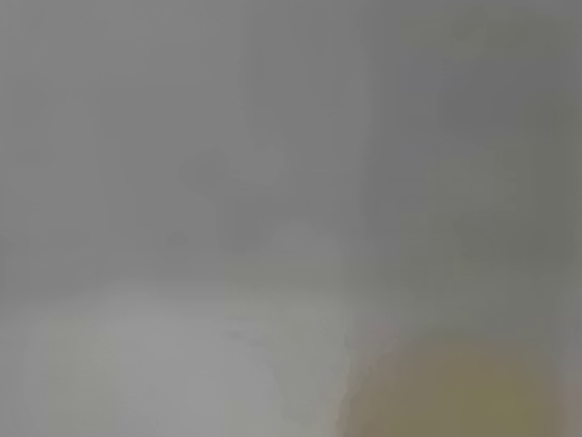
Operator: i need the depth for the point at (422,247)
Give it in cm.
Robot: 24.3 cm
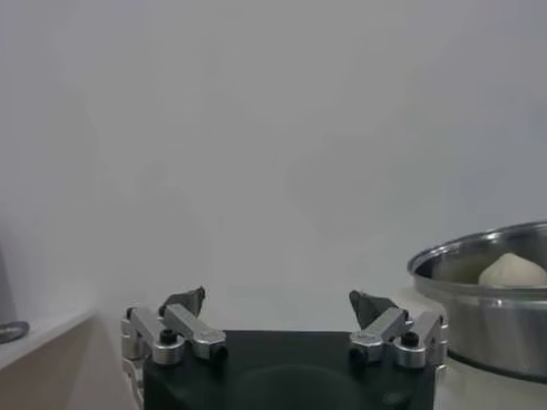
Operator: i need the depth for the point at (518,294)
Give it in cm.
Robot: 28.3 cm
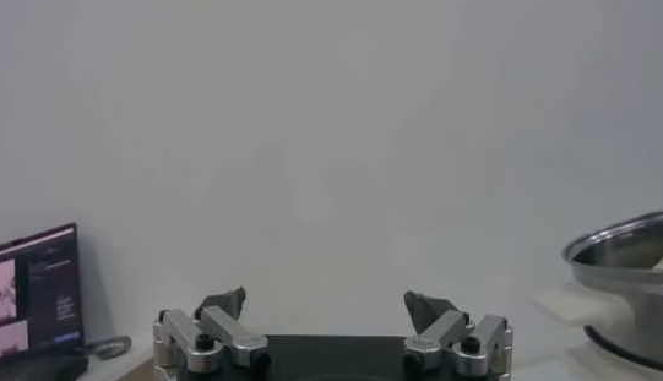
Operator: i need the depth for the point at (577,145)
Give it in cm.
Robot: 67.7 cm
